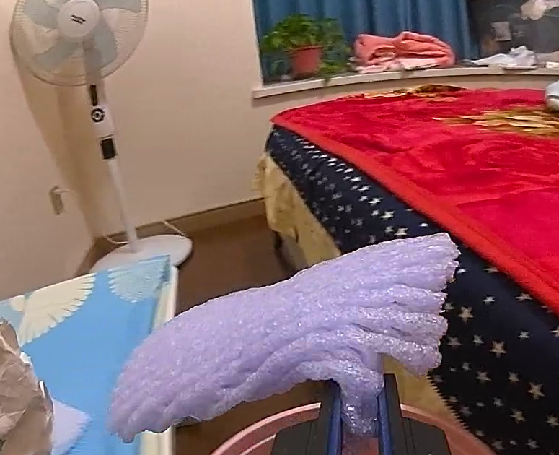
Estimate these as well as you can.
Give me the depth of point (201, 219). 177.3 centimeters.
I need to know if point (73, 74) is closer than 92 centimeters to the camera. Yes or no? no
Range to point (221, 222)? 179.5 centimeters or so.
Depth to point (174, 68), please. 157.4 centimeters or so.
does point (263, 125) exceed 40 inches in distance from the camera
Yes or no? yes
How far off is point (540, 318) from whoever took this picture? It's roughly 22.2 centimeters from the lens.
